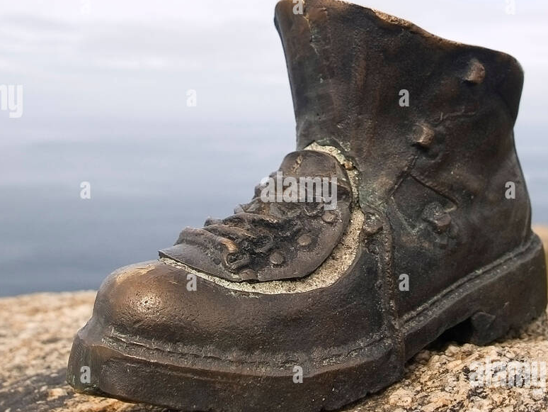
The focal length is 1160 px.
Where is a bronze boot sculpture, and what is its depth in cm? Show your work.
Pixel: (339, 235)
Endpoints: (131, 401), (520, 69)
Apparent size = sqrt((520 - 131)**2 + (401 - 69)**2) = 511 px
True size ~ 30.9 cm
Depth = focal length * true size / apparent size = 1160 * 30.9 / 511 = 70.1 cm
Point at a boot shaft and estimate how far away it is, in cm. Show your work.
Pixel: (398, 96)
Endpoints: (276, 27), (512, 149)
Apparent size = sqrt((512 - 276)**2 + (149 - 27)**2) = 266 px
True size ~ 16.5 cm
Depth = focal length * true size / apparent size = 1160 * 16.5 / 266 = 72.0 cm
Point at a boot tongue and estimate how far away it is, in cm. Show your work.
Pixel: (274, 224)
Endpoints: (190, 267), (349, 183)
Apparent size = sqrt((349 - 190)**2 + (267 - 183)**2) = 180 px
True size ~ 10.6 cm
Depth = focal length * true size / apparent size = 1160 * 10.6 / 180 = 68.3 cm
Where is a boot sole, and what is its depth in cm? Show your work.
Pixel: (330, 376)
Endpoints: (71, 383), (546, 301)
Apparent size = sqrt((546 - 71)**2 + (383 - 301)**2) = 482 px
True size ~ 27.5 cm
Depth = focal length * true size / apparent size = 1160 * 27.5 / 482 = 66.2 cm
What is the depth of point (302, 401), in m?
0.658
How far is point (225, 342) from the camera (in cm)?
64.5
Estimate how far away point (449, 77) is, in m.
0.717
